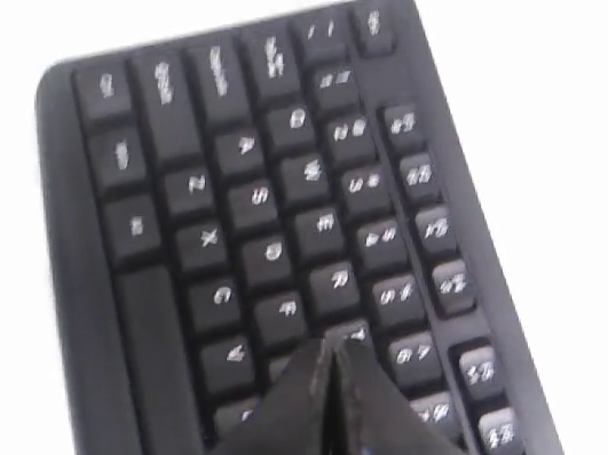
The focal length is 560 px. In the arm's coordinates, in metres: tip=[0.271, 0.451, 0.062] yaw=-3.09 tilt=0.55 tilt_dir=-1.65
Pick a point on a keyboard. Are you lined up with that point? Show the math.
Keyboard: at (259, 188)
Spot straight below the gripper: (307, 390)
Offset right in the image ~ -0.020 m
Offset up in the image ~ 0.066 m
Image right, in the arm's axes = (cos(yaw), sin(yaw)) = (cos(-3.09), sin(-3.09)) = (-0.999, -0.052)
Image up, in the arm's axes = (-sin(yaw), cos(yaw)) = (0.052, -0.999)
Move = offset right * image right + offset up * image up = -0.020 * (-0.999, -0.052) + 0.066 * (0.052, -0.999) = (0.023, -0.065) m
Goal = tip + move = (0.271, 0.451) + (0.023, -0.065) = (0.294, 0.386) m
Length of the move = sqrt(0.023**2 + (-0.065)**2) = 0.069 m
Lined up (within 0.02 m)? 0.069 >= 0.02, so no
